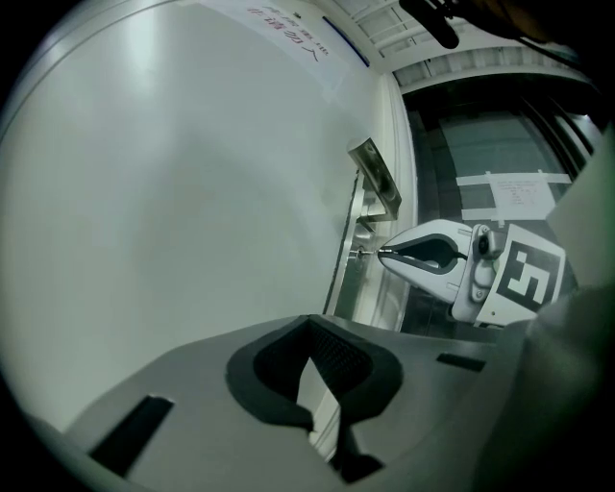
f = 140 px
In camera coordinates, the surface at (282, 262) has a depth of 14 cm.
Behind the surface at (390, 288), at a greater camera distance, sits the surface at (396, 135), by 8 cm.
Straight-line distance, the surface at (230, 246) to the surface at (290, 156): 11 cm.
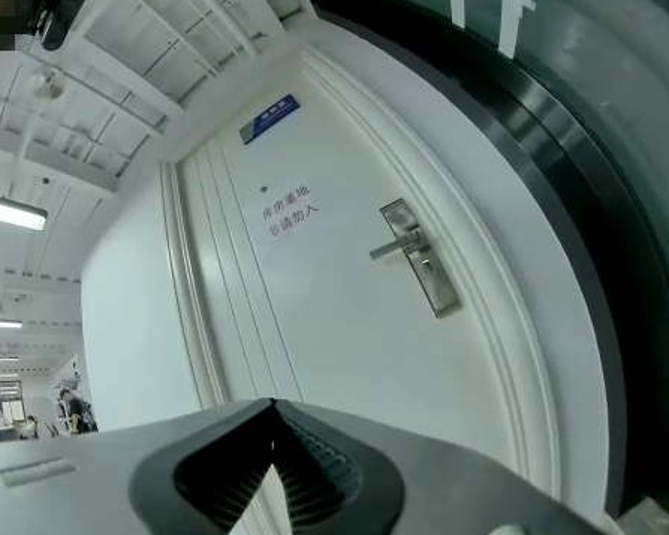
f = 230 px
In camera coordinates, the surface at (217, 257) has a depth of 85 cm.
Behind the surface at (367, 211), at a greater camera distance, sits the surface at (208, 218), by 20 cm.
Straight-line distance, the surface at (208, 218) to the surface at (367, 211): 69 cm.
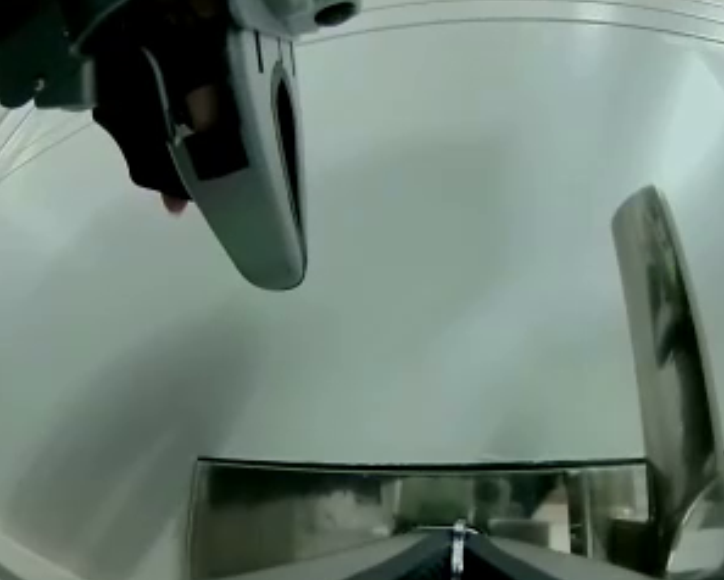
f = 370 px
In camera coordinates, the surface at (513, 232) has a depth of 20 cm.
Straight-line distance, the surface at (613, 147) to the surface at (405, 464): 24 cm.
